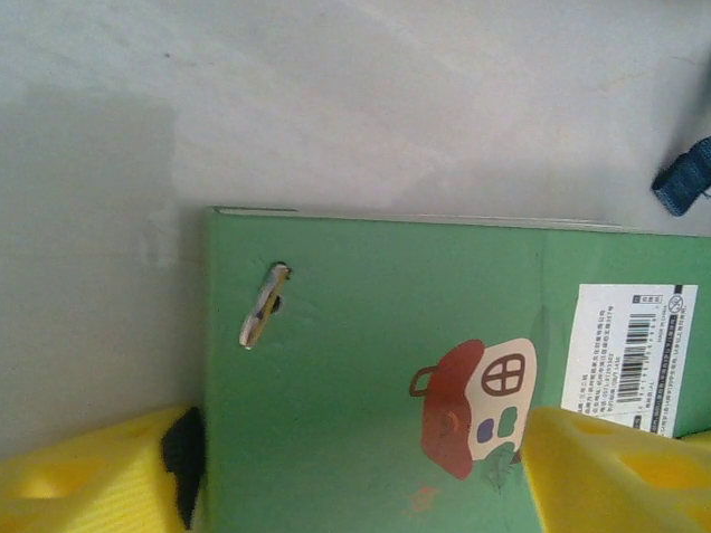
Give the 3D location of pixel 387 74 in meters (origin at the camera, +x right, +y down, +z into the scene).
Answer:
(0.007, -0.043, 0.099)

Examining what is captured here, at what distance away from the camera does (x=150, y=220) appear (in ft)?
0.27

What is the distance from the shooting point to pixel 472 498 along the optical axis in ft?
0.35

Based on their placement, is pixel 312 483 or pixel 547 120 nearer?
pixel 312 483

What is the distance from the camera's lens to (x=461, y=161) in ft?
0.38

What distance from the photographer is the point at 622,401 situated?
12.1 cm

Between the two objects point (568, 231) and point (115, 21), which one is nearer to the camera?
point (115, 21)

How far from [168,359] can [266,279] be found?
2.9cm

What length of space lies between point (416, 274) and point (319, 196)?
0.03 m

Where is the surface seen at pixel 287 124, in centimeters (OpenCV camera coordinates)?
(-1.4, -2.9, 9.0)

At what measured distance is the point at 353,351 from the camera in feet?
0.29

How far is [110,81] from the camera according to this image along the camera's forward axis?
0.07m

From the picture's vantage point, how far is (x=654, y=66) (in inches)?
5.88

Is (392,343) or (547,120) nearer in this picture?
(392,343)

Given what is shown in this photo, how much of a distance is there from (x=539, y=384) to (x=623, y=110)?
0.326 feet

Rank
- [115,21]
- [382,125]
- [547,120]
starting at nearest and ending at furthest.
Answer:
[115,21] < [382,125] < [547,120]

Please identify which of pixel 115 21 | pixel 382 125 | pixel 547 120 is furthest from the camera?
pixel 547 120

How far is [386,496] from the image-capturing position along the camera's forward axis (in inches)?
3.78

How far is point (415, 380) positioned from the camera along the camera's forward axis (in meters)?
0.09

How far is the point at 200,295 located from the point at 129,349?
1.6cm

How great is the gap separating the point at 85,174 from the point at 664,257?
0.14 meters

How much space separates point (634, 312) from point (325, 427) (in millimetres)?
90

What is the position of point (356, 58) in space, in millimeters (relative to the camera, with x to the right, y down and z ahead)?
(0, -45, 94)
